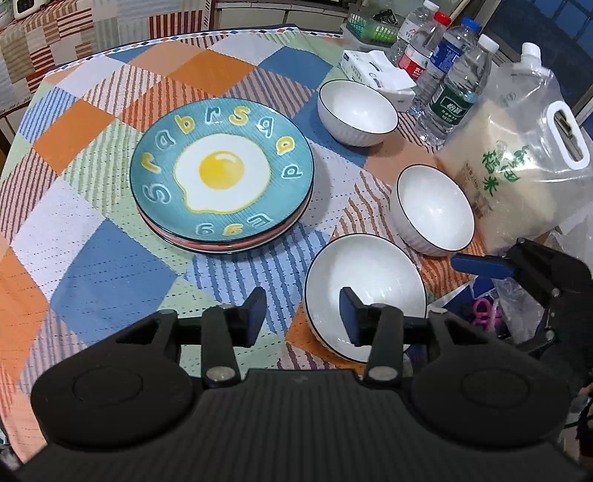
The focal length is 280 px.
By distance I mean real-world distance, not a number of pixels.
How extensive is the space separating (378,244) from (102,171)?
0.345 metres

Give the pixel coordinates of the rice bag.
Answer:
(519, 159)

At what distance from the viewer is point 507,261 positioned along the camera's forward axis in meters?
0.185

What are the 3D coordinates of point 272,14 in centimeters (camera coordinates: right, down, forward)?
(-13.2, -104.5, 105.2)

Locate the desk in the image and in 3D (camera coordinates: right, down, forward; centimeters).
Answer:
[93,282], at (-21.8, 5.7, 22.8)

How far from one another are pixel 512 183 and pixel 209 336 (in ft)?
1.218

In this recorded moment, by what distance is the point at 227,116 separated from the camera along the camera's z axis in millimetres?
324

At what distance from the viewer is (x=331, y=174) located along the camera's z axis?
14.15 inches

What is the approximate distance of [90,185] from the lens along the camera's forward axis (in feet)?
0.898

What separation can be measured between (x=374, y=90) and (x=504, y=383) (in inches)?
16.71

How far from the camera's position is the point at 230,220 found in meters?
0.270

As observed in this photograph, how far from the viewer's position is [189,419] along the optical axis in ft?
0.145

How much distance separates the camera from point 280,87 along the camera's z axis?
0.426 meters

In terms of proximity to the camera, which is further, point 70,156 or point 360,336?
point 70,156

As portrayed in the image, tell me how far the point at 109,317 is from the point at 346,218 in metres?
0.287

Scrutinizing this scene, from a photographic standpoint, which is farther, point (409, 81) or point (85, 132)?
point (409, 81)

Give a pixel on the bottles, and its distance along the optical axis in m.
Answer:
(452, 93), 0.347 m

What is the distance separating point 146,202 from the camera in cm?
24.0

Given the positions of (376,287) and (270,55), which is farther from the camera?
(270,55)

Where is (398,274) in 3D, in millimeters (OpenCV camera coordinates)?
(100, 47, 266)
